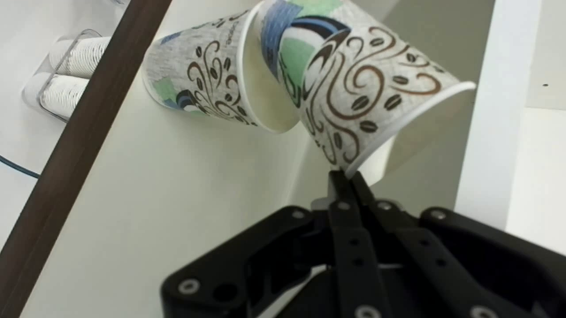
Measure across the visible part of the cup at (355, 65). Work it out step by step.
Real size ≈ 6.3 cm
Opposite edges: (310, 133), (383, 24)
Size in pixels = √((383 - 310)² + (133 - 24)²) = 131 px
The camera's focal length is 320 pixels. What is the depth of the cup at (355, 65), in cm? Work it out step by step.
Distance = focal length · real size / size in pixels = 320 · 6.3 / 131 = 15.4 cm
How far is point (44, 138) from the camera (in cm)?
80.5
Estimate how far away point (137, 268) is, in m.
0.285
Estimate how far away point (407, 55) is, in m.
0.142
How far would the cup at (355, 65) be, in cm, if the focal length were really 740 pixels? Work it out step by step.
Distance = focal length · real size / size in pixels = 740 · 6.3 / 131 = 35.6 cm
